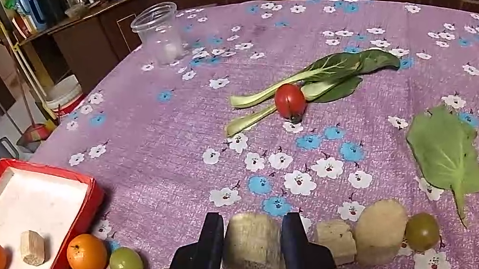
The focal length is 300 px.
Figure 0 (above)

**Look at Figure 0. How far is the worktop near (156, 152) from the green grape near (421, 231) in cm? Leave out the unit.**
25.4

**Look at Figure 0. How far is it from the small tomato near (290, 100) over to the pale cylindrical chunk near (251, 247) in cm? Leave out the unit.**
18.9

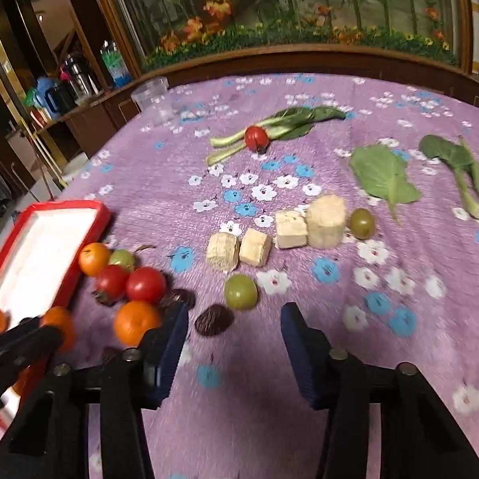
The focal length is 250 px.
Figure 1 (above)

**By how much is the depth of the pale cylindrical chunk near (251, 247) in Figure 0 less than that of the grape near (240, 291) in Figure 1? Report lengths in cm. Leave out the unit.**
5.5

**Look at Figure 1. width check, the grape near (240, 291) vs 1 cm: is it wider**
Yes.

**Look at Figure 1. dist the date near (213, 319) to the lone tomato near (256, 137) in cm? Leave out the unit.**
21.9

